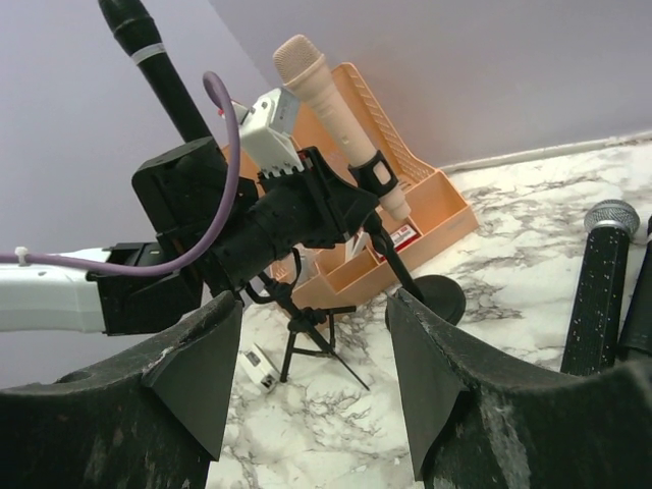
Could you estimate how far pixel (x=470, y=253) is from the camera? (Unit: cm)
58.3cm or so.
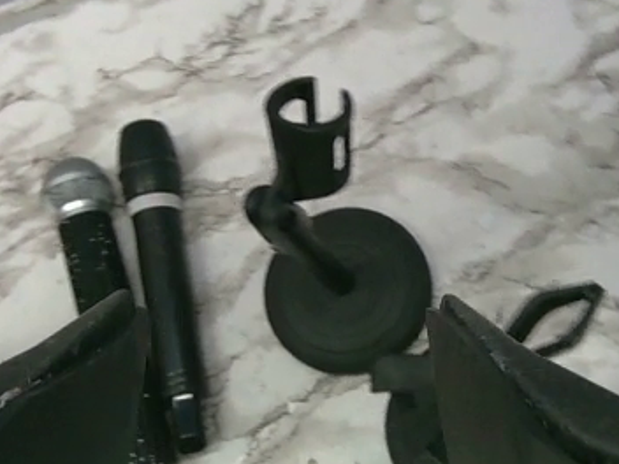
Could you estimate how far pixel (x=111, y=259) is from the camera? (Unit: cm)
47.7cm or so.
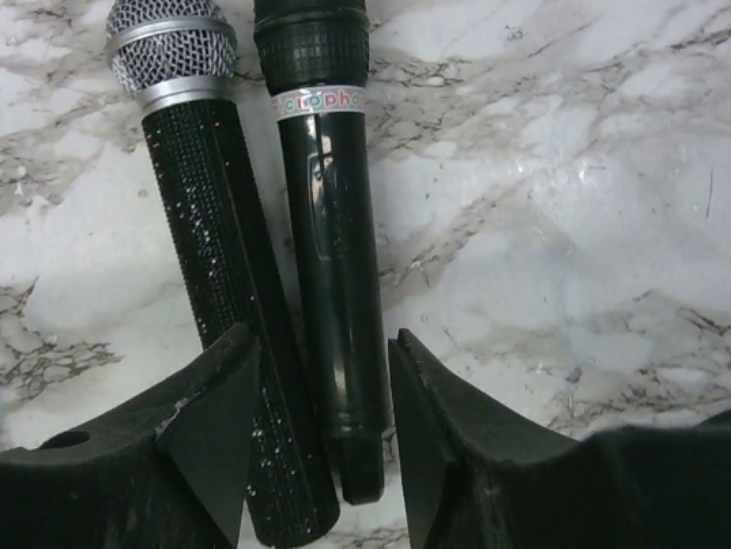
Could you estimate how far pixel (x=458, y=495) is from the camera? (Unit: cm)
6.3cm or so.
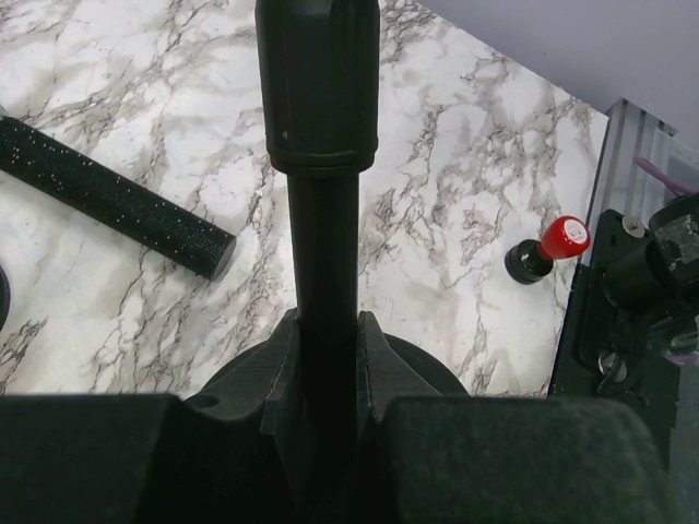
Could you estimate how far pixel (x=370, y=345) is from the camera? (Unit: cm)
10.8cm or so.
